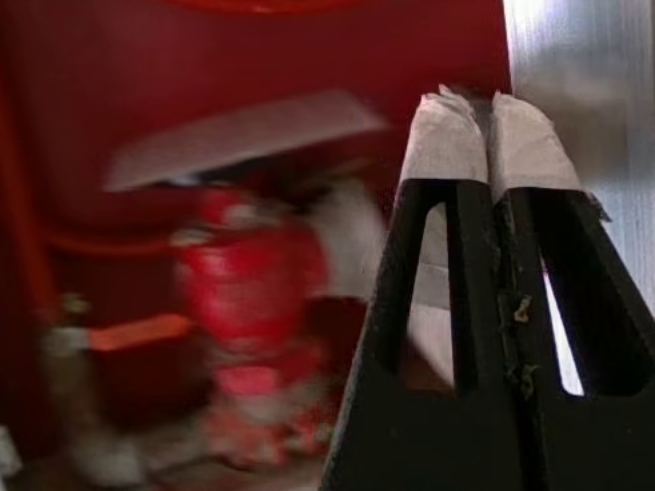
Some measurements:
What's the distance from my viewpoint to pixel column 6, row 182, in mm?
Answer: About 692 mm.
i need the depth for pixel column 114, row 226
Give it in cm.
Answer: The camera is 74.4 cm from pixel column 114, row 226.
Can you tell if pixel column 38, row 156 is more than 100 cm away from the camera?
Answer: no
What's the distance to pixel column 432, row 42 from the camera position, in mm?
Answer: About 737 mm from the camera.
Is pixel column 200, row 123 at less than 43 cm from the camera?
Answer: no
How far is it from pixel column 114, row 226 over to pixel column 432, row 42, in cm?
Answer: Best guess: 31.1 cm.
